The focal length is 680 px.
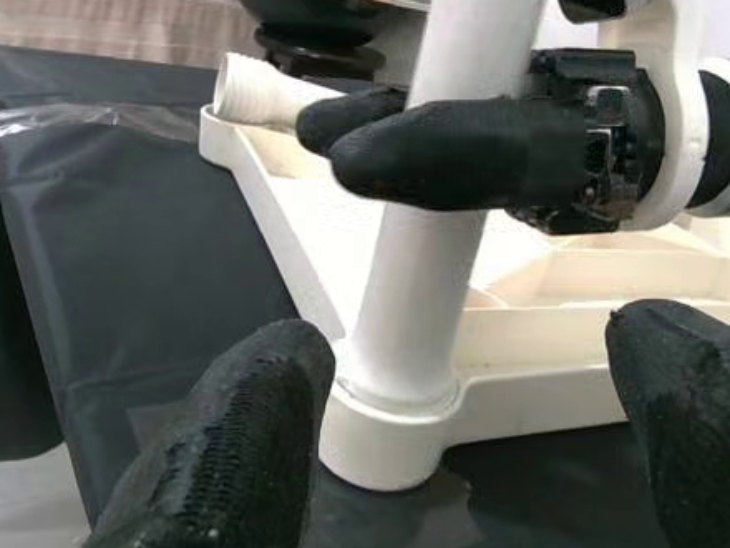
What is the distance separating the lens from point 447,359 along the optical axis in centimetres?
24.8

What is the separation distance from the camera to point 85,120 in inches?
21.31

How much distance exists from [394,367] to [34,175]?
31.6 cm

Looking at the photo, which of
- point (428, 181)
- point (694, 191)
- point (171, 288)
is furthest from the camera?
point (171, 288)

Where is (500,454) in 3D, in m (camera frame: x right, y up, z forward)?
(0.058, -0.077, 0.285)

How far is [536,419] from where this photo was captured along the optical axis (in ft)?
0.943

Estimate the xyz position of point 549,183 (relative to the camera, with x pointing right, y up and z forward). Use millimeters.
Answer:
(53, 26, 190)

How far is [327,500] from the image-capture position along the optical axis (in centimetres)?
24.9

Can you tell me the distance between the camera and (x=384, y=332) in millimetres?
240

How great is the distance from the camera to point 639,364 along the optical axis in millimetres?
87

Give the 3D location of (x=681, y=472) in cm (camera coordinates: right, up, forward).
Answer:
(3.5, -2.2, 7.2)

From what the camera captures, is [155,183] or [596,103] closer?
[596,103]

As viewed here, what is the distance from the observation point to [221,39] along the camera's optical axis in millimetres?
1422

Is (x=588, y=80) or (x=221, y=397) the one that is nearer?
(x=221, y=397)

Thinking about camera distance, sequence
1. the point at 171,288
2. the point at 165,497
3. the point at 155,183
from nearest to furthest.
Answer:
the point at 165,497, the point at 171,288, the point at 155,183

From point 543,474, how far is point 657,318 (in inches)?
8.22

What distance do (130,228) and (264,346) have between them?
1.123 feet

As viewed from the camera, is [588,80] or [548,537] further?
[548,537]

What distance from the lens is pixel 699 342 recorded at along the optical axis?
0.249 feet

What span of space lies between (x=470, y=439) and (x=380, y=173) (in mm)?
154

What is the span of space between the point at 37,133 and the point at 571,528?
44.7cm

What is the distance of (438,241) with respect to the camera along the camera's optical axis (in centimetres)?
22.1

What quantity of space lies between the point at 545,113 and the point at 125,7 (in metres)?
1.325
